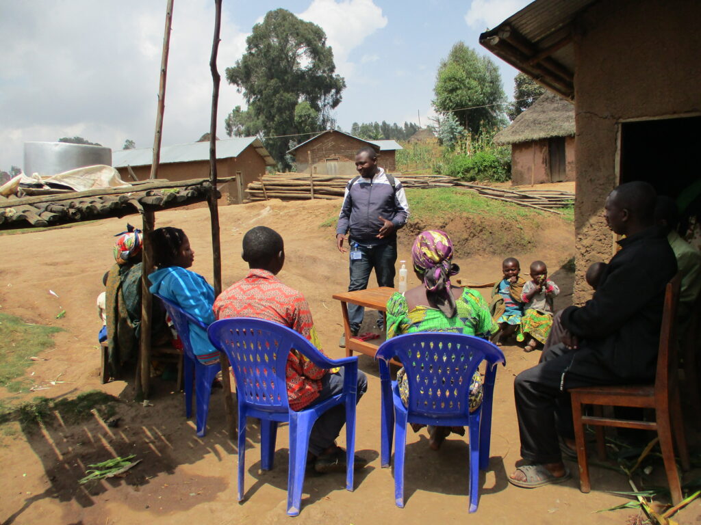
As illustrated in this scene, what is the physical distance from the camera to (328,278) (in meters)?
8.30

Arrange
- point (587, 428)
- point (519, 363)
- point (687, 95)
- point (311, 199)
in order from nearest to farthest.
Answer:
1. point (587, 428)
2. point (687, 95)
3. point (519, 363)
4. point (311, 199)

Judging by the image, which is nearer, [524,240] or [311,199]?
[524,240]

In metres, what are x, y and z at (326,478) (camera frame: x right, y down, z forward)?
(-0.14, 1.21, 2.89)

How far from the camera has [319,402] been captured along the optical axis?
273 centimetres

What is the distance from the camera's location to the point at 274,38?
41.0 metres

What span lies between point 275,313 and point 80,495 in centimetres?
151

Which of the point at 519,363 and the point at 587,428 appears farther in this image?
the point at 519,363

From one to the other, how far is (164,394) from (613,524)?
3.13 meters

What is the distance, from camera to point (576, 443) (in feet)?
8.61

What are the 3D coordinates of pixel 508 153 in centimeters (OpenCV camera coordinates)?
(702, -486, 2295)

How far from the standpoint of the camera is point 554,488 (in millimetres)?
2676

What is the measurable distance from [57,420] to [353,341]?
7.89 ft

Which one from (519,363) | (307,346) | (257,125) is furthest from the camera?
(257,125)

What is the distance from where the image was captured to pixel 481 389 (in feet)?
8.75

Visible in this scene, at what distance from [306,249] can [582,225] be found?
5.44 m

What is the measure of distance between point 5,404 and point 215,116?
2559mm

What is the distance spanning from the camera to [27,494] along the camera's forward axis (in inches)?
112

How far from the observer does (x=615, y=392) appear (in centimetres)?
250

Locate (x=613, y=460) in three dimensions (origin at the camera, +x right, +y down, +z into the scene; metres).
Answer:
(1.46, 1.10, 2.87)

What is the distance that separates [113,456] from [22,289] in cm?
414

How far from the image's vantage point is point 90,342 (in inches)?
207

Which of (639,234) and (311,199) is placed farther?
(311,199)
